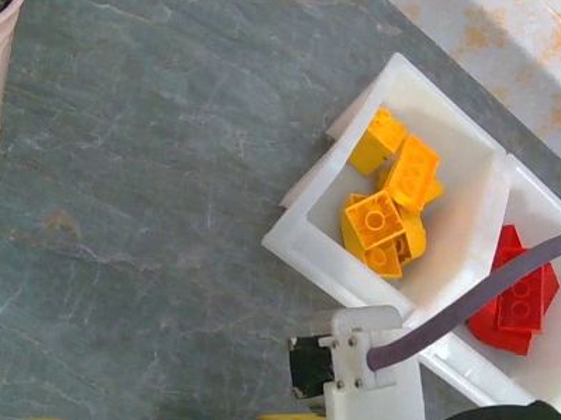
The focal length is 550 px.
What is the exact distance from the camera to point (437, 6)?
2.011ft

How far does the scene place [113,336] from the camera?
0.304 metres

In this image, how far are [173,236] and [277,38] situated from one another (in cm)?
21.9

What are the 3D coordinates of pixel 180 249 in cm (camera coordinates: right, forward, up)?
(-6.0, 34.6, -2.5)

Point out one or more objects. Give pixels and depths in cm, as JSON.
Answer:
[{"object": "containers", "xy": [318, 246], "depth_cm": 34.4}]

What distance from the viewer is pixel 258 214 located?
15.21 inches

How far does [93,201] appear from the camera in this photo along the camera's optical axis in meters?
0.335

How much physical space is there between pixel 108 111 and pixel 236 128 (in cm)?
8.9

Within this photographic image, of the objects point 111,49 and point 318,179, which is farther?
point 111,49

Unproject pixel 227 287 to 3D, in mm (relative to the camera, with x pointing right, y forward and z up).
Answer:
(-33, 349, -49)

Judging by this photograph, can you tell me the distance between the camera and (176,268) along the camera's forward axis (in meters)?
0.339

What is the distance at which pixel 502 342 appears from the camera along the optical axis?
414mm

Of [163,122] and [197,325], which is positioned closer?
[197,325]

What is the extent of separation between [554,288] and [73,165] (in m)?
0.372

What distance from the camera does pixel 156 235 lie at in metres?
0.343

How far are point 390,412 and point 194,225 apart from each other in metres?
0.196

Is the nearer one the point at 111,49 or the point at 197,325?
the point at 197,325

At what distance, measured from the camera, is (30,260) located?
0.993ft
